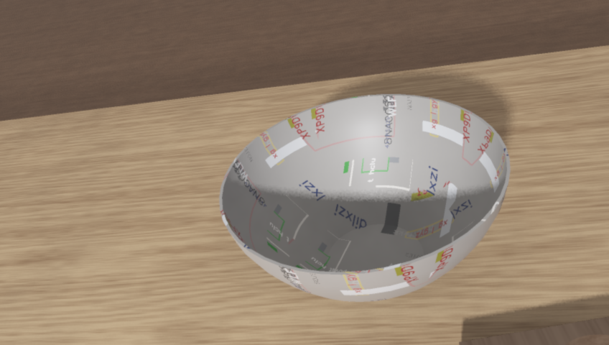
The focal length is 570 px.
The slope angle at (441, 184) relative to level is 50 deg.
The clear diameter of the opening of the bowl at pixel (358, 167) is 142 mm.
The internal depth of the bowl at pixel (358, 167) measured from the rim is 65 mm.
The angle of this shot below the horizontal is 35 deg.
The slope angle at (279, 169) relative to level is 61 deg.
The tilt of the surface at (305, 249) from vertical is 44 deg.
